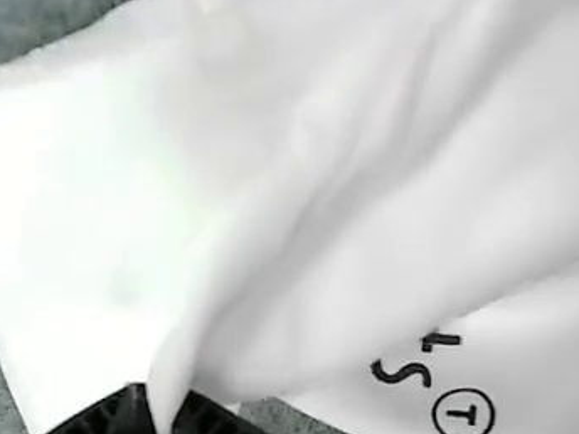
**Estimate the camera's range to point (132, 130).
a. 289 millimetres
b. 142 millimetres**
b

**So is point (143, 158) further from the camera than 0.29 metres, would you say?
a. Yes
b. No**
b

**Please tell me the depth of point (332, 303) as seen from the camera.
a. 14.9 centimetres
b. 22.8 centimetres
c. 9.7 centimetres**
a

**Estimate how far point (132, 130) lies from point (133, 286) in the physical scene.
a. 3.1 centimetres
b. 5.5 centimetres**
a

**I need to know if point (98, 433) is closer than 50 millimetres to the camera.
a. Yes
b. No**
b

